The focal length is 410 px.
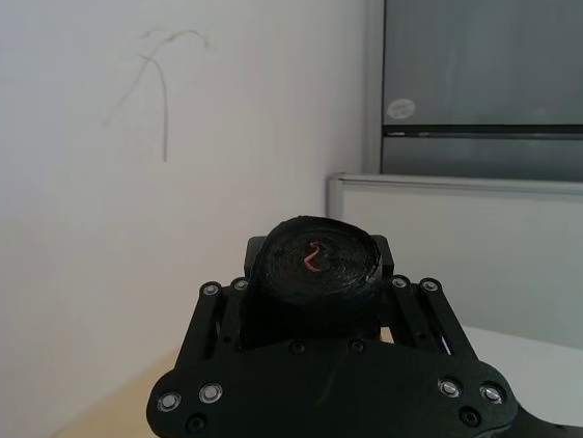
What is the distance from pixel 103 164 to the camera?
14.17 inches

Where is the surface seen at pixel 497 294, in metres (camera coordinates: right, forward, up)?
(0.385, 0.748, -0.141)

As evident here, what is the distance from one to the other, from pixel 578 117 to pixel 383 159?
17.03 inches

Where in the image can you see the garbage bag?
(315, 257)

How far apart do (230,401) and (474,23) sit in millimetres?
1009

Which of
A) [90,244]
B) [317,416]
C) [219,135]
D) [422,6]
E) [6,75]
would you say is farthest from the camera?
[422,6]

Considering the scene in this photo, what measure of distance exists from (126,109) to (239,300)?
0.900ft

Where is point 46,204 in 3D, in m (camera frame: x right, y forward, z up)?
(-0.194, 0.326, 0.011)

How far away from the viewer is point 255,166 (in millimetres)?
576

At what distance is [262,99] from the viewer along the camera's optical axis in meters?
0.56

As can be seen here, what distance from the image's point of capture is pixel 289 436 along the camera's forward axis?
10.6 centimetres

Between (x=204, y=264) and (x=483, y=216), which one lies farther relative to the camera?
(x=483, y=216)

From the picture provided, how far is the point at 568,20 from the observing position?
820mm

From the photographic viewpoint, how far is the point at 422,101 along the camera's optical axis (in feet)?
3.18

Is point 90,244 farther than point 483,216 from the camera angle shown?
No

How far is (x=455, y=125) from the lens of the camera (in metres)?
0.95

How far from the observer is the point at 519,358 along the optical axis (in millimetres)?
601

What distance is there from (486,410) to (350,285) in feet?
0.19
